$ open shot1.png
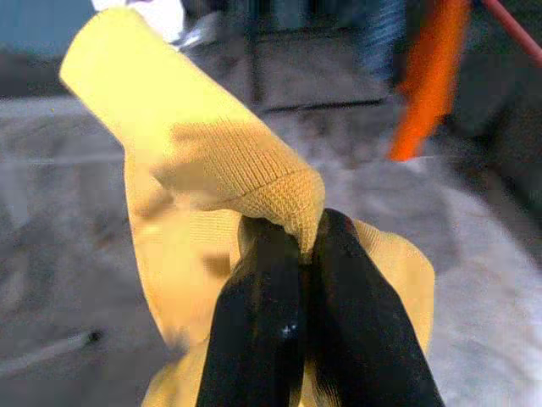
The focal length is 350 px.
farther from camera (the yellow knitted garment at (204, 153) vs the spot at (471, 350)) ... spot at (471, 350)
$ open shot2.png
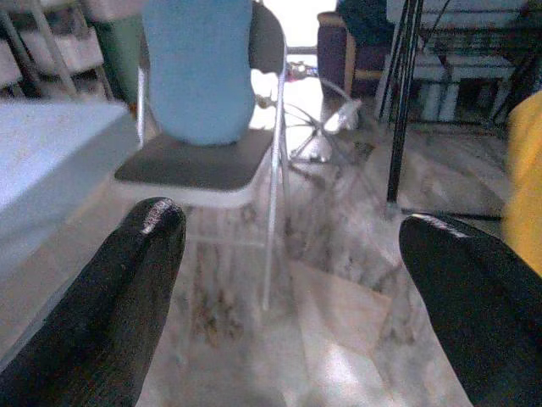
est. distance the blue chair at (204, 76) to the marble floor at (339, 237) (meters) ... 0.650
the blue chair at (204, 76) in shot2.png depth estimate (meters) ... 0.818
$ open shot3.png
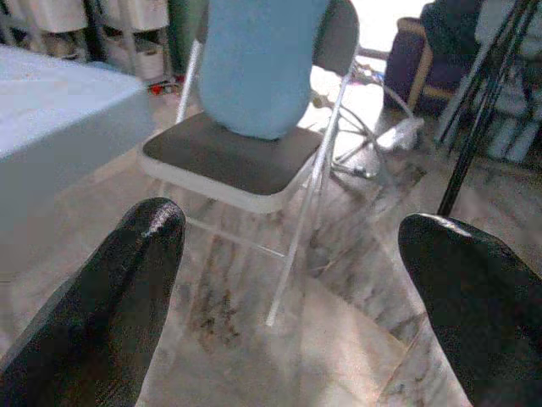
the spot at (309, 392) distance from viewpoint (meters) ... 0.747
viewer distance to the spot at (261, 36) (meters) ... 0.717
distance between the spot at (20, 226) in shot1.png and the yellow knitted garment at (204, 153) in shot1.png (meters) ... 1.124
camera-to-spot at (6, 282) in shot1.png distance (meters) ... 0.864
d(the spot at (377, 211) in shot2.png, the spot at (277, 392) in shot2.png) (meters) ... 0.712
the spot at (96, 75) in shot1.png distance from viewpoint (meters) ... 0.090
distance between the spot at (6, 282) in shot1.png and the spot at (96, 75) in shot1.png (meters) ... 1.025
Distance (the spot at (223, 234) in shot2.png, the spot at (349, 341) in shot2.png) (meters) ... 0.523
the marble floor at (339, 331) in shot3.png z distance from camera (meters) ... 0.858
